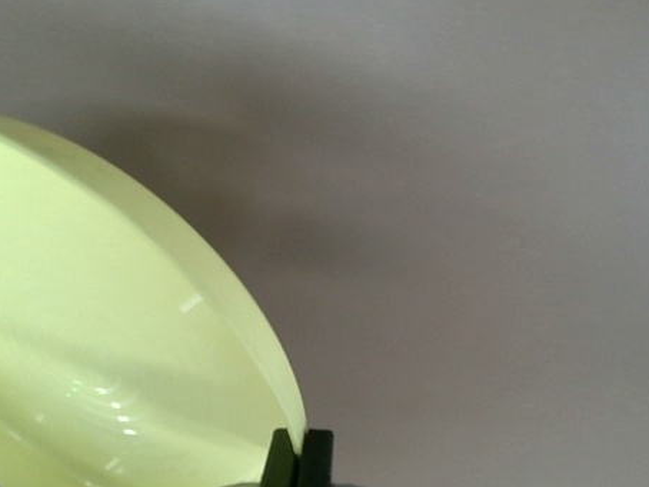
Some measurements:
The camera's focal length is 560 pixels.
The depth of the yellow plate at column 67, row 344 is 7.3 inches.
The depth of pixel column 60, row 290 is 6.8 inches.
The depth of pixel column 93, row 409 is 7.8 inches.
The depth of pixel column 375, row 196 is 13.9 inches.
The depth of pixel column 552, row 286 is 15.4 inches.
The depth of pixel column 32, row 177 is 6.0 inches.
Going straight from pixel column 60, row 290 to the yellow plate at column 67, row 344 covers 0.9 inches.
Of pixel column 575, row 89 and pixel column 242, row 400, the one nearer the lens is pixel column 242, row 400.
